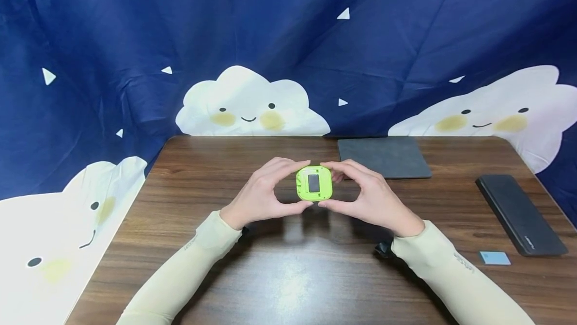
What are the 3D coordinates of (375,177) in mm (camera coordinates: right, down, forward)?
(139, 27, 376)

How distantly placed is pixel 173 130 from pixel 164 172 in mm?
164

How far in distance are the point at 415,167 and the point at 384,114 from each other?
0.172 m

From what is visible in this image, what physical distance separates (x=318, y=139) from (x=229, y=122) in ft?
0.926

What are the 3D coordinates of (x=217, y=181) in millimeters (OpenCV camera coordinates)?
(-195, 58, 630)

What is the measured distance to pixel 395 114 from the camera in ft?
1.955

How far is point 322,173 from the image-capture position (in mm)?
409

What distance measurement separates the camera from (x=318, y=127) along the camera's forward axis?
2.180ft

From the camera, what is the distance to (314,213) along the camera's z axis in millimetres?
546

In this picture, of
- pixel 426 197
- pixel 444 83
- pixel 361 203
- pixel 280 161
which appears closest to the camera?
pixel 361 203

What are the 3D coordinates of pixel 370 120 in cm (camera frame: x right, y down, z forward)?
(21.6, -12.2, 61.6)

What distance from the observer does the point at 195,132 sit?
2.473 feet

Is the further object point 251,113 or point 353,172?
point 251,113

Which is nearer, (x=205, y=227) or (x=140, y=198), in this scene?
(x=205, y=227)

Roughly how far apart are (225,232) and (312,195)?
16.4 centimetres

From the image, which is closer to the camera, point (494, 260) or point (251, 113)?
point (494, 260)

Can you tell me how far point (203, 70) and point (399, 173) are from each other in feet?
1.825

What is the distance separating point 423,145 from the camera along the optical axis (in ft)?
2.198

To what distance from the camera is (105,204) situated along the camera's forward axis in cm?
52.3

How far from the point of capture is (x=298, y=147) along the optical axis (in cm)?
71.3

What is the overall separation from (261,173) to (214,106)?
0.362 metres

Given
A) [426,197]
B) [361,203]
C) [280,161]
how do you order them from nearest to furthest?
[361,203]
[280,161]
[426,197]

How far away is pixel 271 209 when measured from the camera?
38.5 cm
